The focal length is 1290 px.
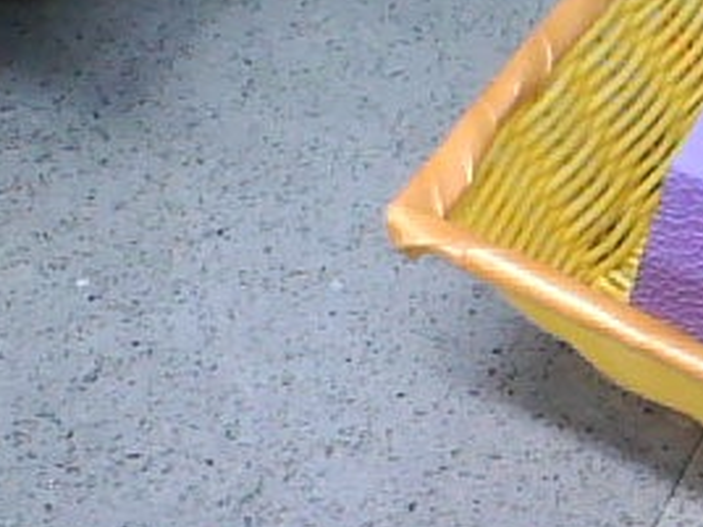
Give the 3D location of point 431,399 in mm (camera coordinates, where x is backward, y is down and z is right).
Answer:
(-372, 39, 23)

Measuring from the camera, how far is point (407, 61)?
0.47 meters

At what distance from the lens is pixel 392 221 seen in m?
0.32

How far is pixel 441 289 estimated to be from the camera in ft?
1.31

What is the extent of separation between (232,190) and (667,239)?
15.5 cm

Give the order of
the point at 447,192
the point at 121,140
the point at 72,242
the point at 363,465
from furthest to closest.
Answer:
the point at 121,140 → the point at 72,242 → the point at 363,465 → the point at 447,192

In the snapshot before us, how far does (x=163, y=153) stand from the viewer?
1.457 ft

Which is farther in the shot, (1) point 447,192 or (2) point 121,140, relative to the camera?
(2) point 121,140

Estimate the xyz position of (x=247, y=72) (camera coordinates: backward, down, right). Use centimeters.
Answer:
(-46.9, -6.8, -3.7)

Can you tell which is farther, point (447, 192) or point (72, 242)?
point (72, 242)

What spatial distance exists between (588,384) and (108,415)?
14.0 cm

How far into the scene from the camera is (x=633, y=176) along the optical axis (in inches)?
15.37

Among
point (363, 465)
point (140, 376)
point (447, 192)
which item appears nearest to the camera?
point (447, 192)

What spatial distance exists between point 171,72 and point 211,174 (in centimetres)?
5.4

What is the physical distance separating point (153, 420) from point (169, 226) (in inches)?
3.00

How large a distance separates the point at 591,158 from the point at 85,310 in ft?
0.53

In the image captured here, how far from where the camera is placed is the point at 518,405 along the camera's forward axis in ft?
1.21

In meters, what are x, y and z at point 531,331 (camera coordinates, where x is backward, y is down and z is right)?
(-0.386, 0.020, 0.054)

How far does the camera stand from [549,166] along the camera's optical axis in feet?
1.19

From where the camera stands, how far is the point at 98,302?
0.40 m

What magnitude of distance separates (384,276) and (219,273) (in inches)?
2.05

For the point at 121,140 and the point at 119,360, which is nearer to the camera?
the point at 119,360

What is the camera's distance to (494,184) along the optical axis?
0.34m
